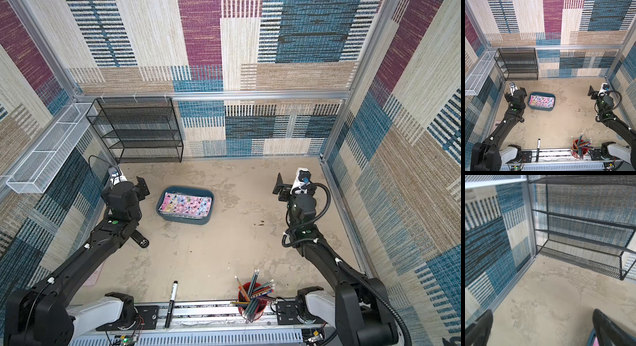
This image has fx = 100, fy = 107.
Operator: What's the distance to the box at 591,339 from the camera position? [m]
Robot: Around 0.257 m.
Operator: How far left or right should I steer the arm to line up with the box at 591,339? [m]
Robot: Right 0.123 m.
